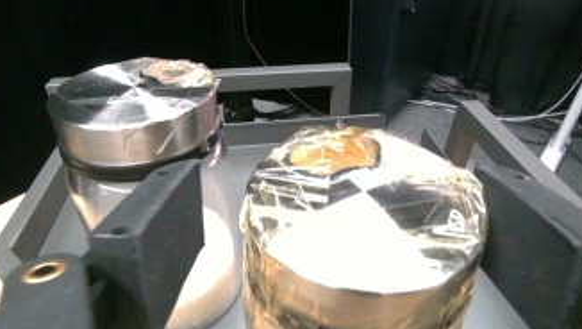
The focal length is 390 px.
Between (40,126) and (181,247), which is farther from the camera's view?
(40,126)

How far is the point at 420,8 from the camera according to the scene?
1.76 m

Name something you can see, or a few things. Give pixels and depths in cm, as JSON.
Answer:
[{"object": "steel lid", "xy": [136, 122], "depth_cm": 12.2}, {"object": "foil-wrapped jar", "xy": [363, 238], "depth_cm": 7.0}]

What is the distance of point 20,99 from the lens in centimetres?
95.1

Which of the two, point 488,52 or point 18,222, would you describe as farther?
point 488,52

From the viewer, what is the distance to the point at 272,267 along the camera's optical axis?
6.8 centimetres

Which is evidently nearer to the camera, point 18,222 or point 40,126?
point 18,222

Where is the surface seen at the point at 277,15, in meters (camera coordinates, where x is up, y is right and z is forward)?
(0.529, -0.046, 1.366)

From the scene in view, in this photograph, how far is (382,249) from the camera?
0.223ft

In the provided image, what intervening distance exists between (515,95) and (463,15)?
1.665ft

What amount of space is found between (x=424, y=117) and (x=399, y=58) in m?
0.40

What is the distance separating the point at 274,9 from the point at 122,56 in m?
0.55

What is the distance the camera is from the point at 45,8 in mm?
908

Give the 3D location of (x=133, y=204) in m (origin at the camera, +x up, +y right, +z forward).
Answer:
(-0.008, -0.031, 0.076)

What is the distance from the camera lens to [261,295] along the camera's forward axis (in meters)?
0.07

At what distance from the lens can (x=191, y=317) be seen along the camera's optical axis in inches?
6.87

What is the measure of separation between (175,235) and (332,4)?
1.32m

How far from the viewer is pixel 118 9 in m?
1.03
